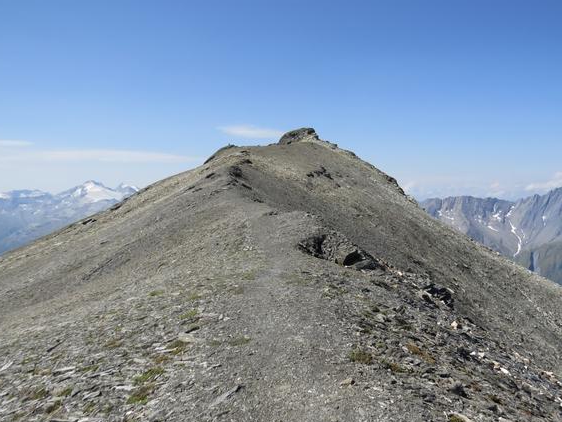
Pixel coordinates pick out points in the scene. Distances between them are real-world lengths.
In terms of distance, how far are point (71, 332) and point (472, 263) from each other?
5126 centimetres

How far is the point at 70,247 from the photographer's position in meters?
51.5

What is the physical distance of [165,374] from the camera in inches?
566

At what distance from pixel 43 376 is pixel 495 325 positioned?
37.2 m

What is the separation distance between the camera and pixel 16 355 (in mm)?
19605

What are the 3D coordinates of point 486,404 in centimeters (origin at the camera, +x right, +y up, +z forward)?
(649, -612, 1326)

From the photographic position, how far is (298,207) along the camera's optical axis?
1928 inches

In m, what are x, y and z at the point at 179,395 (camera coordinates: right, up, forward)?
(-3.06, -5.58, 12.90)

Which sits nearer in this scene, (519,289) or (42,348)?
(42,348)

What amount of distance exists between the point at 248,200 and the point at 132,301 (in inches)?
889

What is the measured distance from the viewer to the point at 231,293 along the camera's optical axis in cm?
2146

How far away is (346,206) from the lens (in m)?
57.7

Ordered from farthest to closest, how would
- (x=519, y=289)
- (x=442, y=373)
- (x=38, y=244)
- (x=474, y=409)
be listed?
(x=38, y=244)
(x=519, y=289)
(x=442, y=373)
(x=474, y=409)

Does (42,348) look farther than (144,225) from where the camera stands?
No

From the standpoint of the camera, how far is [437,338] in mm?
19799

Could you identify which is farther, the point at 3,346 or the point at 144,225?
the point at 144,225

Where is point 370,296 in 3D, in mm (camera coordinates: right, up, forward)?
(4785, -4574, 22669)

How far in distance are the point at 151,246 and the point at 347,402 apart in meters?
30.1

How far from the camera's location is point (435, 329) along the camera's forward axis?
21228 mm

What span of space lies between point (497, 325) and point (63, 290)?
3882 cm

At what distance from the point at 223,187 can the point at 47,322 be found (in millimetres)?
26752

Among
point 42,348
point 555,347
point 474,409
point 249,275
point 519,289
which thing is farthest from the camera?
point 519,289

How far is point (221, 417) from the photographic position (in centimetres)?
1162
